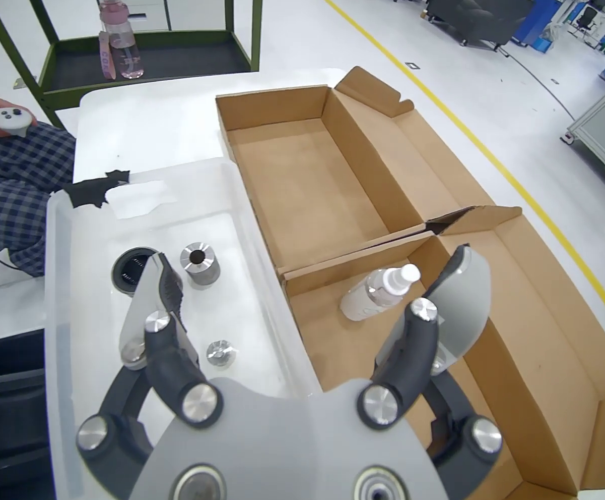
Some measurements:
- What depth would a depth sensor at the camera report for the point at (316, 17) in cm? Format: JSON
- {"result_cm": 220.4}
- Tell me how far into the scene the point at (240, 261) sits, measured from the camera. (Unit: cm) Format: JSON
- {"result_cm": 33.4}
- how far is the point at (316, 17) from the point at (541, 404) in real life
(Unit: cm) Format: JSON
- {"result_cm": 318.1}
